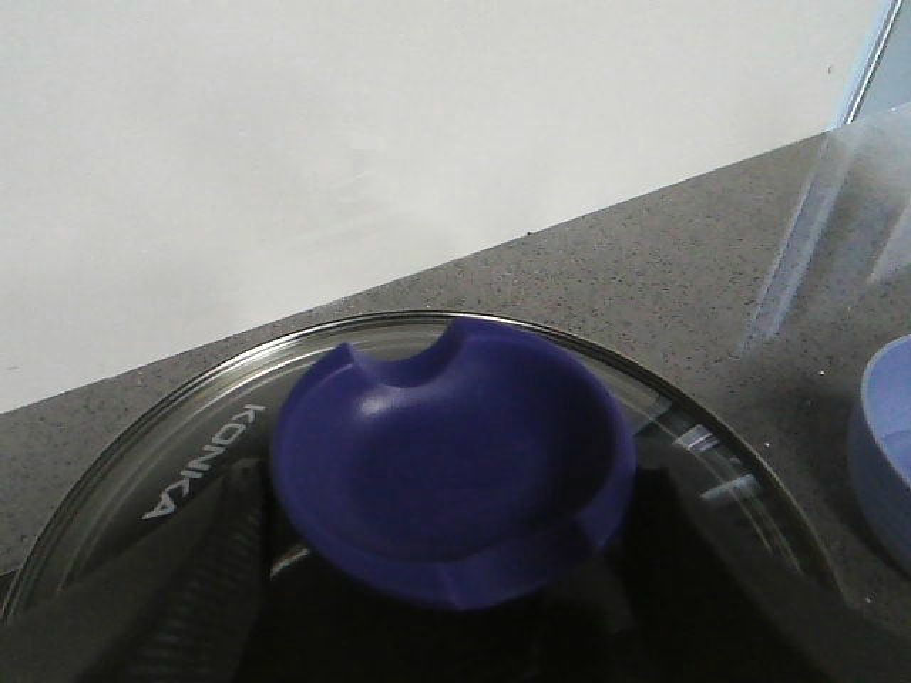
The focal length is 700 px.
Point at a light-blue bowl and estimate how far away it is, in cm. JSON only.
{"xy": [887, 466], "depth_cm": 29.3}
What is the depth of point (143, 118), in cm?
32.0
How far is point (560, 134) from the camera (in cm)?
48.2
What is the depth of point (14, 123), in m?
0.292
